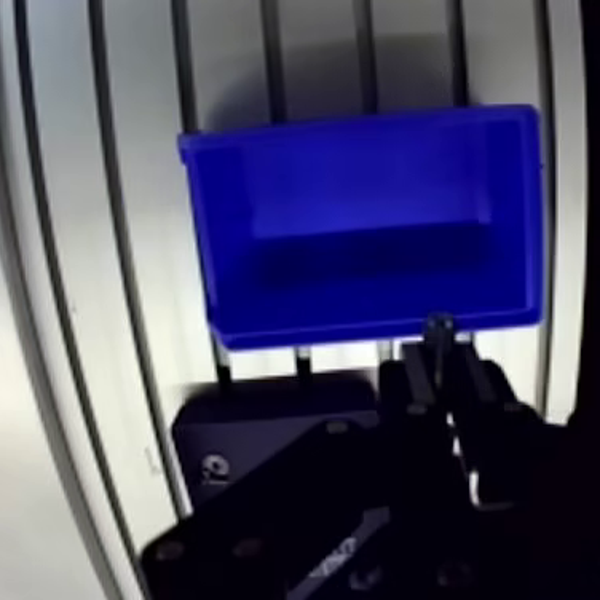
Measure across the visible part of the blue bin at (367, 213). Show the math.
Real span ≈ 17.0 cm
Opposite edges: (200, 242), (542, 212)
Span in pixels = √((542 - 200)² + (242 - 212)²) = 343 px
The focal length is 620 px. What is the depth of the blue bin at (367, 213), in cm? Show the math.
Distance = focal length · real span / span in pixels = 620 · 17.0 / 343 = 30.7 cm
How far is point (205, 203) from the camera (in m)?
0.305
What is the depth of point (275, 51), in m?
0.315
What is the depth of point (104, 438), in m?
0.392
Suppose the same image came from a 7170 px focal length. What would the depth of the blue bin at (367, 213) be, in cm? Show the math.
Distance = focal length · real span / span in pixels = 7170 · 17.0 / 343 = 355.4 cm
